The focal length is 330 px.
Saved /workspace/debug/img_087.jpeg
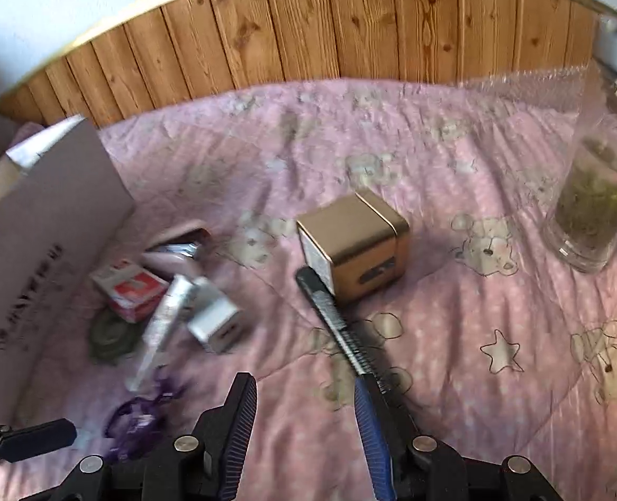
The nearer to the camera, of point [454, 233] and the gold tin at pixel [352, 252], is the gold tin at pixel [352, 252].
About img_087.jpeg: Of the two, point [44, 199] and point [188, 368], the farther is point [44, 199].
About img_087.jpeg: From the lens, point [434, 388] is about 15.2 cm away.
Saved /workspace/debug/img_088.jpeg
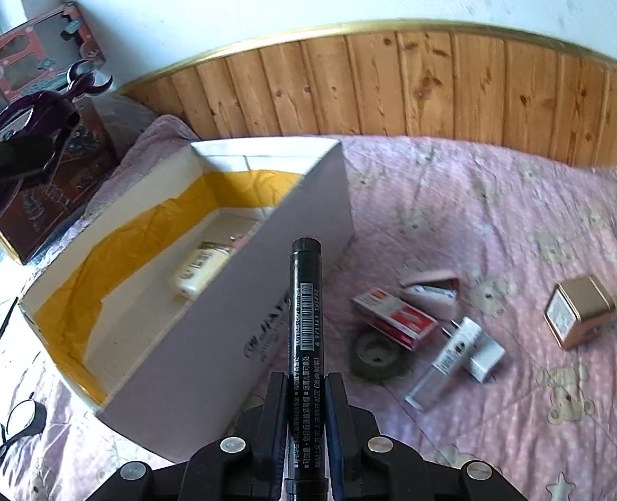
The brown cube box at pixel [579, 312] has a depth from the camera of 19.4 cm.
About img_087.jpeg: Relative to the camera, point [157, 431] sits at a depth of 14.8 cm.
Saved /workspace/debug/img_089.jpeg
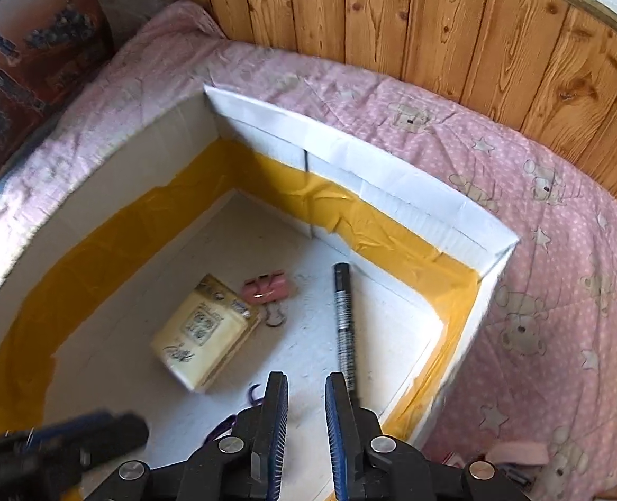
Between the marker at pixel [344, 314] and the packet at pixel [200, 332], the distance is 10.2 cm.
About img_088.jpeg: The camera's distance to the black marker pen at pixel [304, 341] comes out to 12.0 cm.
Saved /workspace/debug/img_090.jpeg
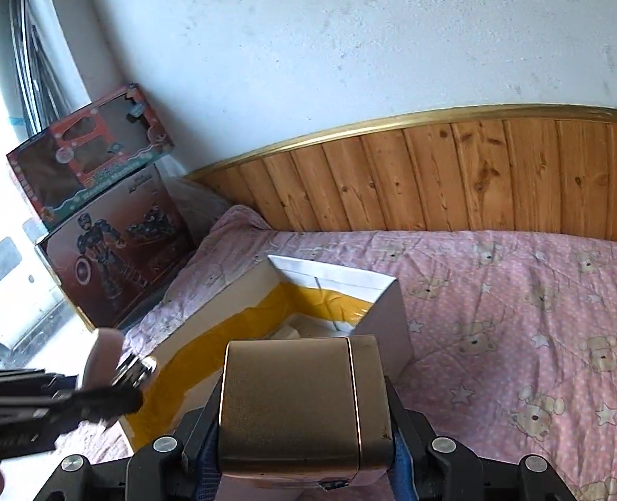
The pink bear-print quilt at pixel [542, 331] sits 31.6 cm from the camera.
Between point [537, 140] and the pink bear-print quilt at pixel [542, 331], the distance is 30.0 cm.
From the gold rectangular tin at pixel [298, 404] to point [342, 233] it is 66.0 cm.
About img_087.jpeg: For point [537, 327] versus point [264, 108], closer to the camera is point [537, 327].
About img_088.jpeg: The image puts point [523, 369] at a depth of 21.4 cm.
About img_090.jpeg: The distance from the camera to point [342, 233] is 73.8 cm.
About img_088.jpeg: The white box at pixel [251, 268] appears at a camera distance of 21.9 cm.
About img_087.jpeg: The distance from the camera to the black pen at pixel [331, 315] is 18.3 cm.
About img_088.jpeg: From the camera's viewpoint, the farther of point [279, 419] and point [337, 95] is point [337, 95].
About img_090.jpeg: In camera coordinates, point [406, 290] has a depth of 48.8 cm.
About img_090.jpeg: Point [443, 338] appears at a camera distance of 37.7 cm.
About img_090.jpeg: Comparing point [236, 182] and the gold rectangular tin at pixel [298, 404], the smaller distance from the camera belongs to the gold rectangular tin at pixel [298, 404].
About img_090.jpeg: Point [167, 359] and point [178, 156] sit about 78.4 cm from each other.
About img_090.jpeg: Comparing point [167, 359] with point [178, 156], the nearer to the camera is point [167, 359].
